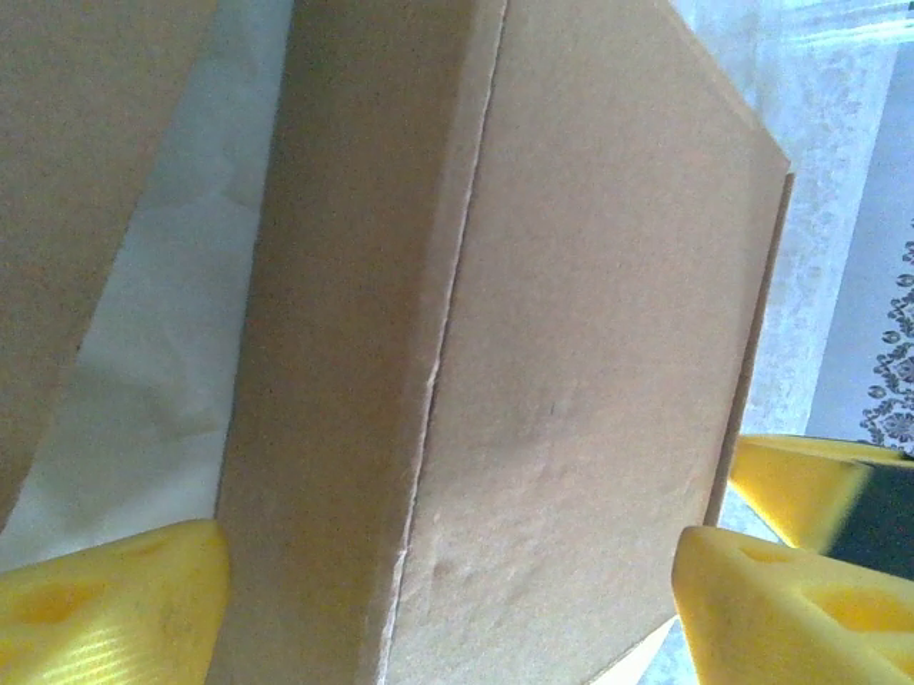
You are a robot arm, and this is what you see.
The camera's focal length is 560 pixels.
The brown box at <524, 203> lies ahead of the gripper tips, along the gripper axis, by 2 cm.
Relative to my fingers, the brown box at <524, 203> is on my right.
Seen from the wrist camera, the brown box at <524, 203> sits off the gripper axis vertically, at 5 cm up.
